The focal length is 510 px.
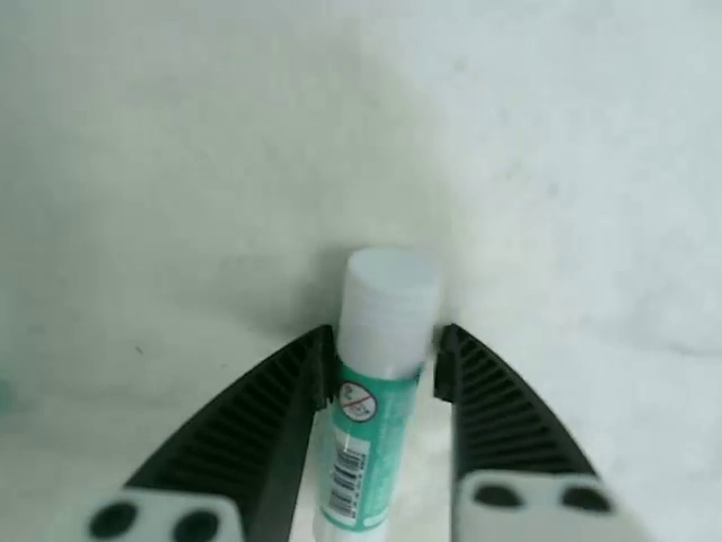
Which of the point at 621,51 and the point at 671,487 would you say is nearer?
the point at 621,51

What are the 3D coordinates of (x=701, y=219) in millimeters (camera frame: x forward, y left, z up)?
(136, -87, 14)

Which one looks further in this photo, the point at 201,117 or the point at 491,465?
the point at 201,117

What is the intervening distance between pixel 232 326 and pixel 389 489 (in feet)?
0.211

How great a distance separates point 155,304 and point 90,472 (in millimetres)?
75

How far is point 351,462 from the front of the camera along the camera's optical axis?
0.131 m

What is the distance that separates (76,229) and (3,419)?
78 millimetres

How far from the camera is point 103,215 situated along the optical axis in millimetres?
132

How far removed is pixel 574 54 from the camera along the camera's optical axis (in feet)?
0.389

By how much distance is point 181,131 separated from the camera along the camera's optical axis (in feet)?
0.402

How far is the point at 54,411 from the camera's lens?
0.536 feet

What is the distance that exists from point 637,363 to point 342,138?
4.35 inches

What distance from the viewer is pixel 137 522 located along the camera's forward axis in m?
0.074

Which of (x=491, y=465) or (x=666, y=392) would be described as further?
(x=666, y=392)

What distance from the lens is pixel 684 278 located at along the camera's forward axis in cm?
14.3

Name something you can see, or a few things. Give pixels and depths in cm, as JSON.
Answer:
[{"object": "stick", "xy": [378, 385], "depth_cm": 12.0}]

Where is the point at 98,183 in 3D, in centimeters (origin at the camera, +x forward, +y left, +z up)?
(12.9, 6.9, 2.2)

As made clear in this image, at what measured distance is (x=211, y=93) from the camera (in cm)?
11.9
